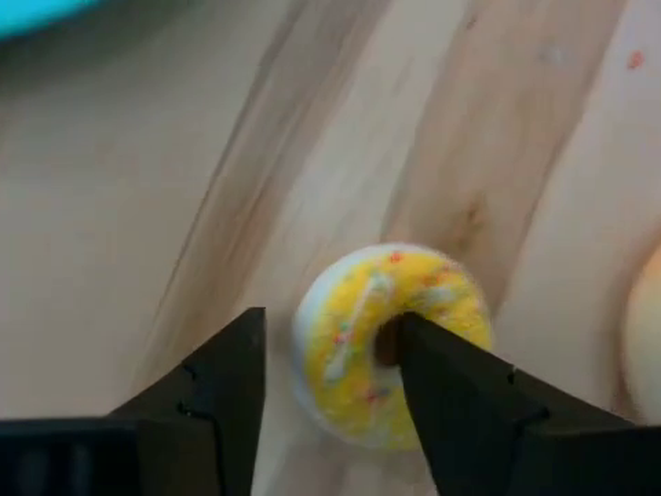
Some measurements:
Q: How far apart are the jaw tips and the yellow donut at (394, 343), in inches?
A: 0.5 inches
